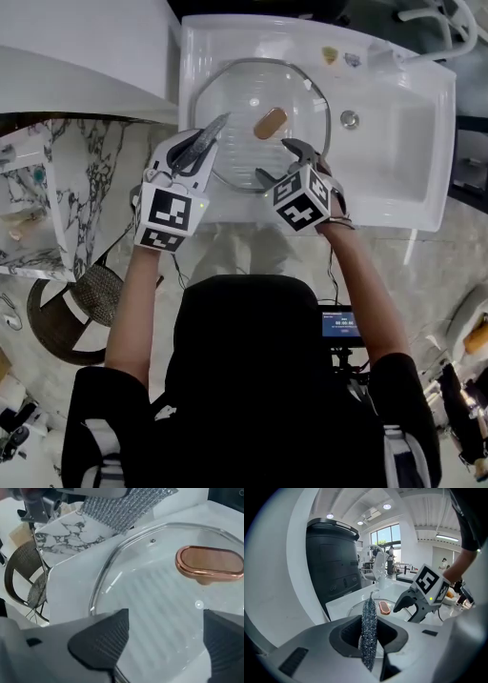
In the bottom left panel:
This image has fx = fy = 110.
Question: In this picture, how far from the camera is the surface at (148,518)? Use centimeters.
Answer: 27.5 cm.

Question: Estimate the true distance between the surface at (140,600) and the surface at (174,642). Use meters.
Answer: 0.085 m.

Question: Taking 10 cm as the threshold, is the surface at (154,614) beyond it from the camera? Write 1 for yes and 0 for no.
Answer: 1

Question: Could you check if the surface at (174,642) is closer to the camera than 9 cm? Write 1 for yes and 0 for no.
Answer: 0

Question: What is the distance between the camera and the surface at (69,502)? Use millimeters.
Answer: 121 mm.

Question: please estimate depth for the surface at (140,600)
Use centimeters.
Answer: 18.7 cm.

